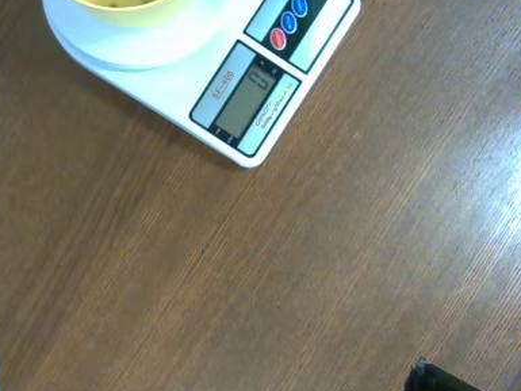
the pale yellow bowl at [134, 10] in-plane end effector correction:
Left: 42 mm, then up: 74 mm.
distance from fingertips to the scale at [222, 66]:
265 mm.
the pale yellow bowl offset from the fingertips along pointing direction:
219 mm.
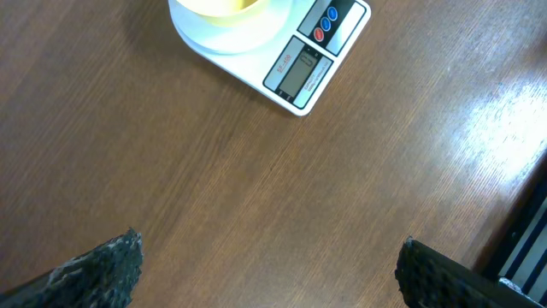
the pale yellow bowl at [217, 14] in-plane end effector correction:
Left: 58 mm, then up: 77 mm.
distance from fingertips to the scale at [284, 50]:
267 mm.
the pale yellow bowl offset from the fingertips along pointing direction:
248 mm.
